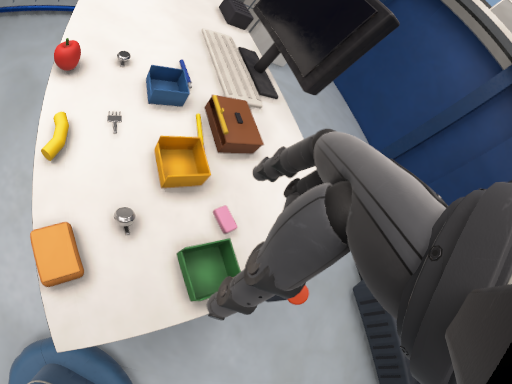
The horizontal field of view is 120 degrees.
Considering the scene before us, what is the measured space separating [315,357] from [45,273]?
1.649 m

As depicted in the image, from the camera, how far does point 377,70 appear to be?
10.494ft

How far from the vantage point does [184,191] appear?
0.522 m

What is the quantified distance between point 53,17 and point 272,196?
2.370 metres

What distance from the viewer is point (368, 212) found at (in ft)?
0.224

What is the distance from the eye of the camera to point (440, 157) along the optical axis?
8.686ft

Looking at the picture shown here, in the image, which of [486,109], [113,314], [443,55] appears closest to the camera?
[113,314]

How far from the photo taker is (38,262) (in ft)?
0.864

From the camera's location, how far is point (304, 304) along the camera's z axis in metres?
1.503

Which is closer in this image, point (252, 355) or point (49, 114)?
point (49, 114)

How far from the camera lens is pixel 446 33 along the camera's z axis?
2.199m

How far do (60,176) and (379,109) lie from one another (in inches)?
154.20

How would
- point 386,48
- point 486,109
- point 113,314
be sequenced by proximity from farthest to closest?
point 386,48, point 486,109, point 113,314

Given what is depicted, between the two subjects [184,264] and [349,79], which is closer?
[184,264]

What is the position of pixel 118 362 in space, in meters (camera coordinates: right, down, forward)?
(-0.608, 0.754, 0.770)

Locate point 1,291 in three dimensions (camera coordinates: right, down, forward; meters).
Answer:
(-1.098, 0.429, 0.569)

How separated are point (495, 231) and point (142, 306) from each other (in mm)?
465

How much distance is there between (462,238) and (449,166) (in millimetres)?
3616

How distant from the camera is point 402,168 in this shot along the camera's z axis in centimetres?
8.6

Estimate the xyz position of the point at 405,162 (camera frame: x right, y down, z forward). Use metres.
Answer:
(2.174, -0.429, 3.069)

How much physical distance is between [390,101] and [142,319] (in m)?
3.902

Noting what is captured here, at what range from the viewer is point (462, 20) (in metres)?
1.903

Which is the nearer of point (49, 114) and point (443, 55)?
point (49, 114)
